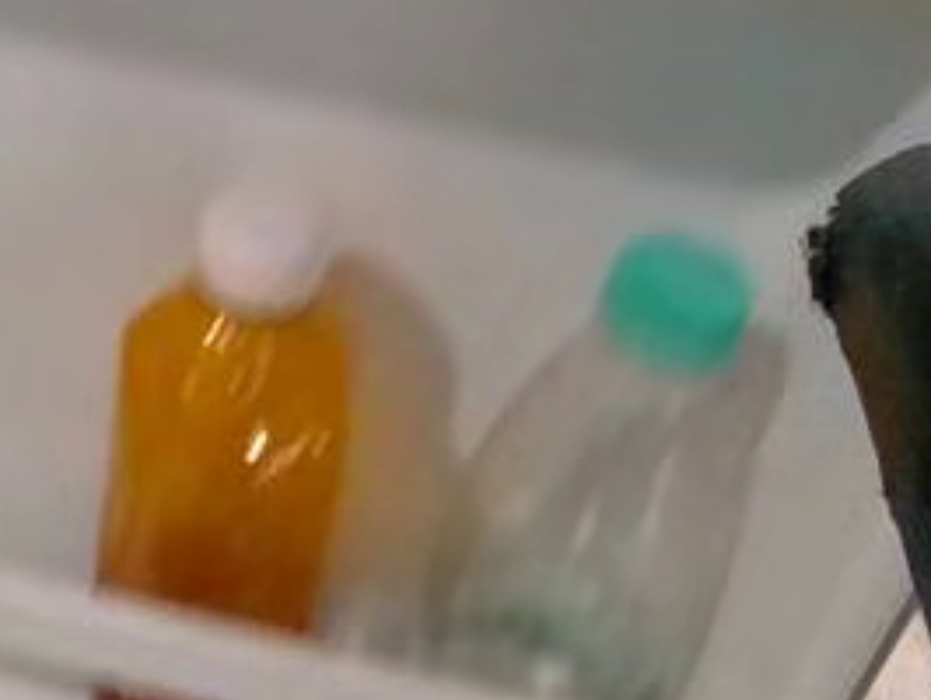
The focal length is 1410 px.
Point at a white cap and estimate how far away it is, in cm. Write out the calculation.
Position in the image: (260, 246)
Opposite edges: (197, 250), (330, 250)
Span in pixels = 330 - 197 = 133 px
Physical span ≈ 2.9 cm
Distance from the camera = focal length · physical span / span in pixels = 1410 · 2.9 / 133 = 30.7 cm
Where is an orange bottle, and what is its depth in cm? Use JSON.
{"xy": [229, 460], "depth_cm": 32.5}
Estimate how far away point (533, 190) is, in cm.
30.6
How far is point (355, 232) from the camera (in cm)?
32.6
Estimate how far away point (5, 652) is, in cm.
35.6
